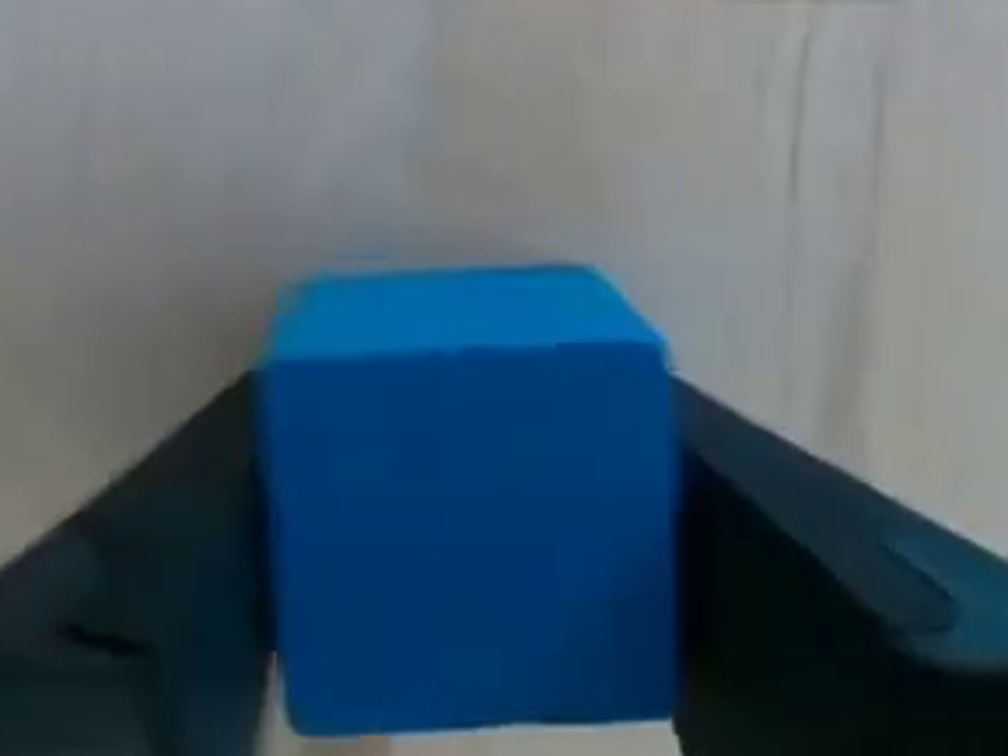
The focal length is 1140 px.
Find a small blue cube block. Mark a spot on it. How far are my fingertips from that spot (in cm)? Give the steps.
Where the fingertips would meet: at (466, 411), depth: about 10.9 cm
Small blue cube block: at (467, 397), depth: about 7.8 cm
Forward = object depth - fingertip depth = 7.8 - 10.9 = -3.1 cm
Right of the fingertips: about -0.3 cm
Down from the fingertips: about -0.6 cm
Straight-line distance = sqrt(forward^2 + right^2 + down^2) = sqrt((-3.1)^2 + (-0.3)^2 + (-0.6)^2) = 3.2 cm
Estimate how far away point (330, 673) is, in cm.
8.0
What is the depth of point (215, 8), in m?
0.106
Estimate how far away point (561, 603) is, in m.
0.080
